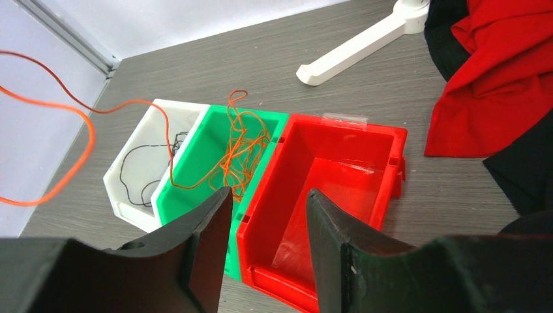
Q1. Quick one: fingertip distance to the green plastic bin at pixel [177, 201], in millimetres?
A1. 225 millimetres

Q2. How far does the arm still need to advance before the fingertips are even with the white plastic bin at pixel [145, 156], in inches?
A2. 8 inches

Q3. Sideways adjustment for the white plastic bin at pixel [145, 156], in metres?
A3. left 0.19 metres

